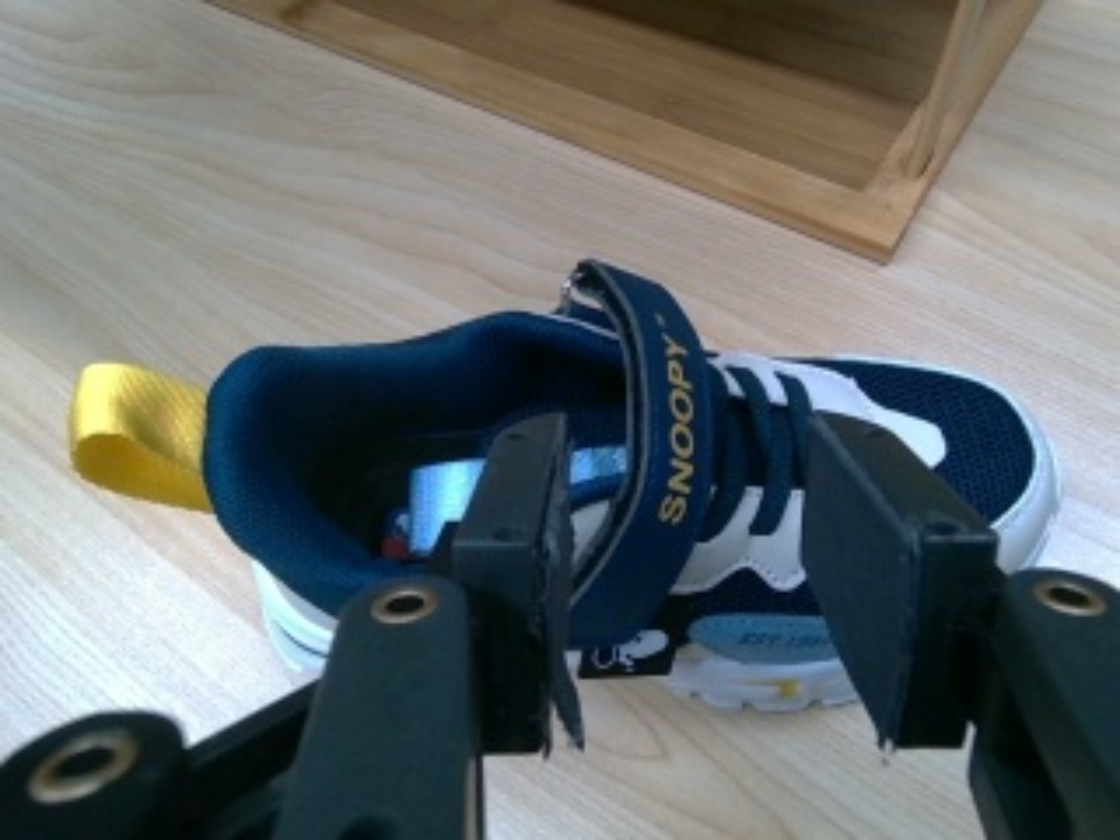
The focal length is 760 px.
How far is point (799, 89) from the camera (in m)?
0.324
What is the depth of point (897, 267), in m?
0.281
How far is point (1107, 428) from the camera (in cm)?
24.3
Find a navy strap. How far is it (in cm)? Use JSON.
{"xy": [635, 558], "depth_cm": 14.9}
